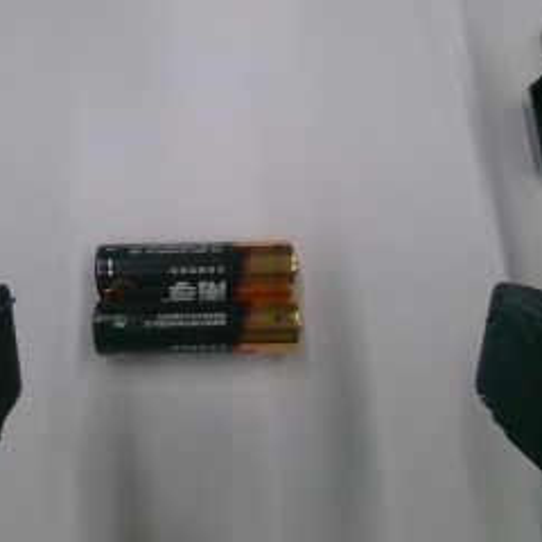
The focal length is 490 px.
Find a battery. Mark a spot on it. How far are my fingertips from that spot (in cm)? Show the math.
Where the fingertips would meet: pixel (243, 299), depth ~ 11.2 cm
Battery: pixel (190, 272), depth ~ 12.0 cm
Ahead = object depth - fingertip depth = 12.0 - 11.2 = 0.8 cm
Right of the fingertips ~ -1.2 cm
Down from the fingertips ~ -0.6 cm
Straight-line distance = sqrt(ahead**2 + right**2 + down**2) = sqrt(0.8**2 + (-1.2)**2 + (-0.6)**2) = 1.6 cm
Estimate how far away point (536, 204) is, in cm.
13.8
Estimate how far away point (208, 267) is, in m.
0.119
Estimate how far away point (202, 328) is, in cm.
11.6
